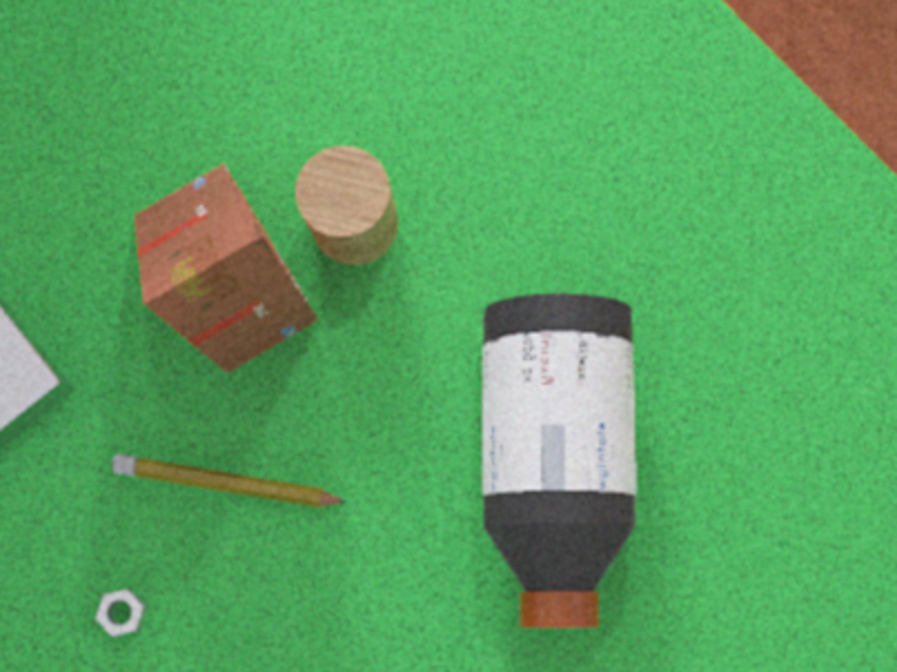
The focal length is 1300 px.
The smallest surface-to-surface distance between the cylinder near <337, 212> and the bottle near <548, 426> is 0.052 metres.
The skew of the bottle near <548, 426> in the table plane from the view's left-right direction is 90°.
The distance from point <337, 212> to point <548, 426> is 0.119 metres.
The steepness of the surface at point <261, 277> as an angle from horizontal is 90°.
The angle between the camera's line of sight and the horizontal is 78°.
